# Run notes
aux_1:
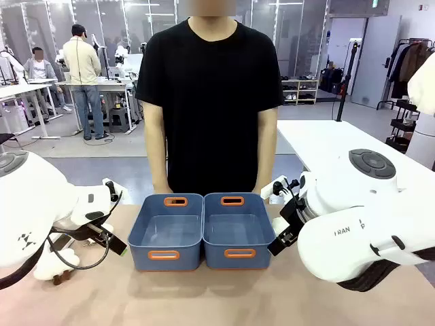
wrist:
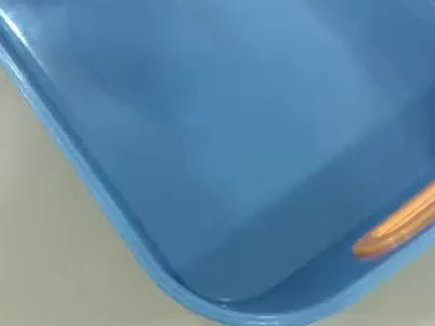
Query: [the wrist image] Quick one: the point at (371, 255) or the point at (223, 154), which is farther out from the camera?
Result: The point at (223, 154).
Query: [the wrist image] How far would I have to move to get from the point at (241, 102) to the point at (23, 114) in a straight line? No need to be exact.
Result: 99 mm.
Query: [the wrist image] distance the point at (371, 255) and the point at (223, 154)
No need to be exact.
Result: 101 mm.
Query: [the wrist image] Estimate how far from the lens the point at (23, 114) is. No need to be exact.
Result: 259 mm.
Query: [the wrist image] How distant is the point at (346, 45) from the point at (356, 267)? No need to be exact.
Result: 137 mm.
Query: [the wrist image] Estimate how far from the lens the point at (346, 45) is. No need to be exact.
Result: 278 mm.
